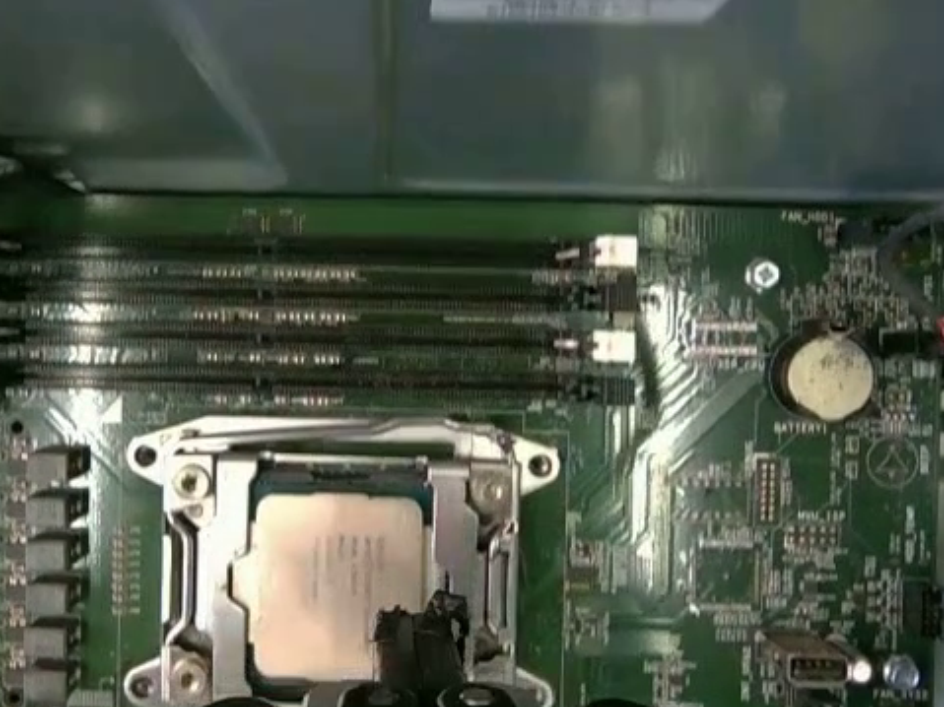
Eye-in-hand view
How much is the distance from the cpu seen at (330, 576) to the coin battery seen at (826, 373)? ~0.125m
Quick check: the coin battery wider than 0.05m? Answer yes or no. no
What distance separates the cpu from the camera? ~0.180m
